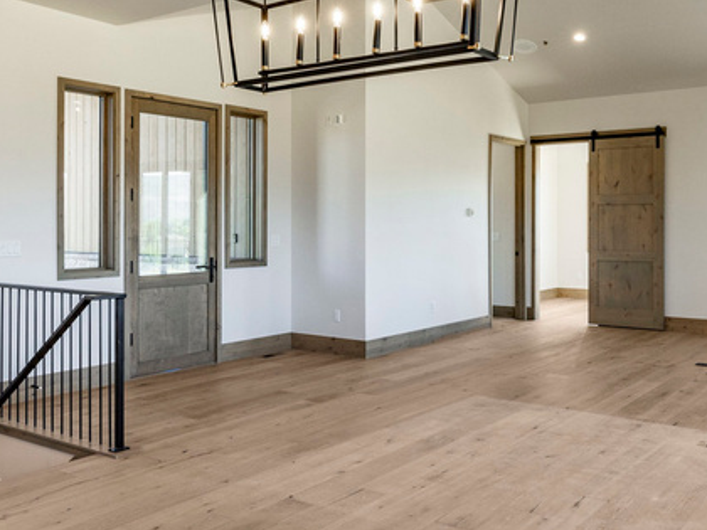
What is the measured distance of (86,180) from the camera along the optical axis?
647 centimetres

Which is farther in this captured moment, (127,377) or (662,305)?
(662,305)

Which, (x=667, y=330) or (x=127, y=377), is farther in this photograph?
(x=667, y=330)

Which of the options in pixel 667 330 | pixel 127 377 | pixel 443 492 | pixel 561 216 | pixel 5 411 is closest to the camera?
pixel 443 492

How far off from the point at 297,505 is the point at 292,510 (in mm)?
60

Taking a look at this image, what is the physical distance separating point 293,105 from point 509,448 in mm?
4740

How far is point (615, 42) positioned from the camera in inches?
296

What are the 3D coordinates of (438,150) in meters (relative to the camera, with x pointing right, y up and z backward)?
(1.00, 1.31, -8.37)

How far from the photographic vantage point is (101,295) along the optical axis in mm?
4748

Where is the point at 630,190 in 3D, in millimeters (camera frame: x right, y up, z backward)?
(3460, 929, -8957)

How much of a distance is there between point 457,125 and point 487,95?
0.79 m

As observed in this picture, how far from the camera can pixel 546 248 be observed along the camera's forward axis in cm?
1240

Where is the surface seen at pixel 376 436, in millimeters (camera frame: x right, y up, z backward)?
(170, -1059, -4801)

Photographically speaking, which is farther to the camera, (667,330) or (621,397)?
(667,330)

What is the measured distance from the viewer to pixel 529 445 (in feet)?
14.9

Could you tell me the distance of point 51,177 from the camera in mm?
6165

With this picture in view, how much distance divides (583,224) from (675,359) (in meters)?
5.32

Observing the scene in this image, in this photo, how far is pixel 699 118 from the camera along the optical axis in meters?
8.43

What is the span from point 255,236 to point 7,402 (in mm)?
2755

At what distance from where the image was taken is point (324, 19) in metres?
7.06

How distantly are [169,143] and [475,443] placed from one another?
3994 millimetres

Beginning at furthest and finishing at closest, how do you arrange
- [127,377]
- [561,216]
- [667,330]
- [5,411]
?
1. [561,216]
2. [667,330]
3. [127,377]
4. [5,411]

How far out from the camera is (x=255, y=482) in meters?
4.03
